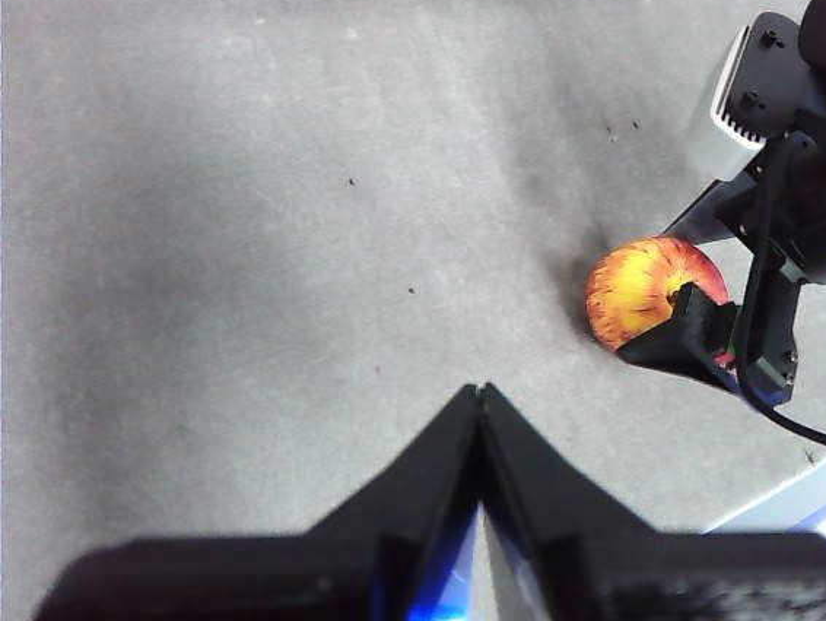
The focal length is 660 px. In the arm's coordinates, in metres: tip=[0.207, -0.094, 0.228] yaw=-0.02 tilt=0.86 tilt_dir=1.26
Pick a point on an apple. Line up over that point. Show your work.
Apple: pixel (634, 285)
Going straight down, the gripper lands at: (333, 530)
Offset right in the picture ≈ 0.140 m
Offset up in the picture ≈ 0.120 m
Picture right, in the arm's axes = (cos(yaw), sin(yaw)) = (cos(-0.02), sin(-0.02)) = (1.000, -0.020)
Picture up, in the arm's axes = (-sin(yaw), cos(yaw)) = (0.020, 1.000)
Move = offset right × picture right + offset up × picture up = 0.140 × (1.000, -0.020) + 0.120 × (0.020, 1.000) = (0.142, 0.117) m
New position = tip + move = (0.207, -0.094) + (0.142, 0.117) = (0.349, 0.023) m
Distance to move = √(0.142² + 0.117²) = 0.184 m
Lined up before the move (within 0.02 m)? 0.184 ≥ 0.02, so no
